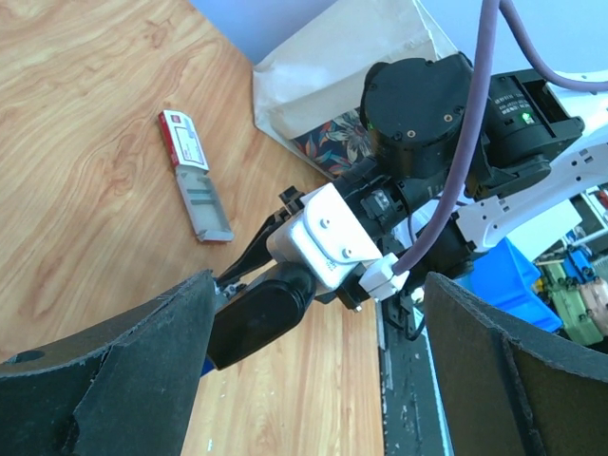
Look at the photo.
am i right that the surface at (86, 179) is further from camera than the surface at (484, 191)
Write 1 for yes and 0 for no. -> 1
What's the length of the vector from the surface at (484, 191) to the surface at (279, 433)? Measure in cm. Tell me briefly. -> About 26.0 cm.
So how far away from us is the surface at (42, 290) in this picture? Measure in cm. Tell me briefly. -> I'd say 27.4 cm.
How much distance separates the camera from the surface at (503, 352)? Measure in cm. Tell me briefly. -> It's 8.3 cm away.
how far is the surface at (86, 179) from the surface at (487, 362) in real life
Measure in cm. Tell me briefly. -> About 34.2 cm, straight-line.
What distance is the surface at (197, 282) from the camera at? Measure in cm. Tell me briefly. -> Roughly 12.9 cm from the viewpoint.
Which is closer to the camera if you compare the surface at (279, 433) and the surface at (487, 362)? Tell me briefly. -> The surface at (487, 362) is closer.
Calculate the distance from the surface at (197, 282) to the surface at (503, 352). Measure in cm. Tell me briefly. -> 8.8 cm or so.
